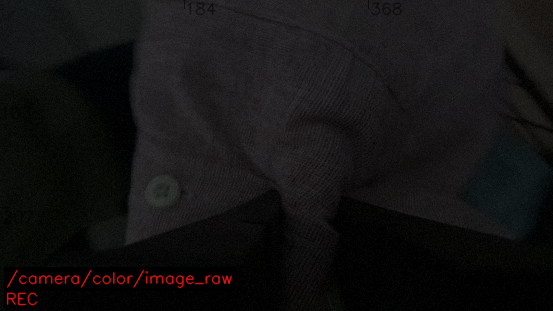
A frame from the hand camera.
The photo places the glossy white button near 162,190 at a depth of 0.10 metres.
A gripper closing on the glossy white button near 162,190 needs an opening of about 0.01 metres.
